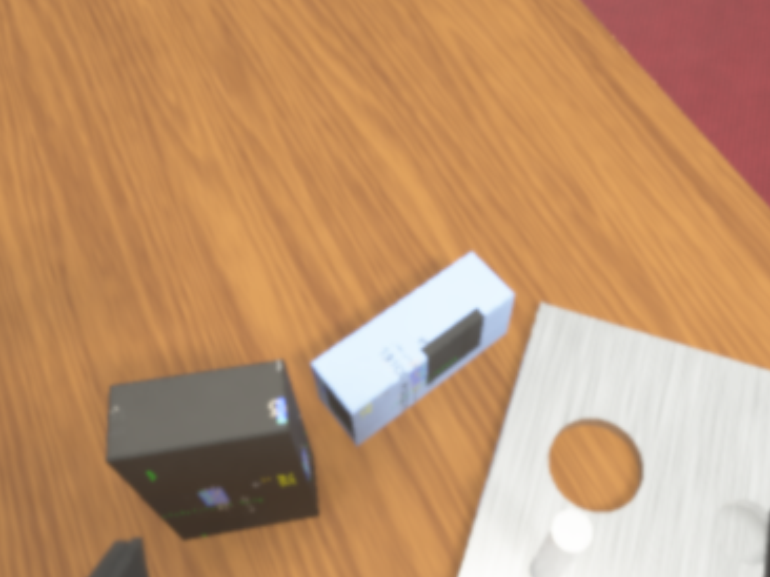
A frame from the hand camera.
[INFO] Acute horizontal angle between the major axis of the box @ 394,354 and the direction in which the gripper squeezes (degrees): 38
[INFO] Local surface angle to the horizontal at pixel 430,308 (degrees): 0
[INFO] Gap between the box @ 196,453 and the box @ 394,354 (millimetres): 16
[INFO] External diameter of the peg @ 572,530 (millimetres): 12
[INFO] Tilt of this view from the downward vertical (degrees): 30
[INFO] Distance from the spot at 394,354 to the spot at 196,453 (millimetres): 94
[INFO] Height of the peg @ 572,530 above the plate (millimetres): 58
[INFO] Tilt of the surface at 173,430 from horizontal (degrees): 0
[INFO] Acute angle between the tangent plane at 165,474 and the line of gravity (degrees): 0
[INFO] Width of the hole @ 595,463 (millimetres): 38
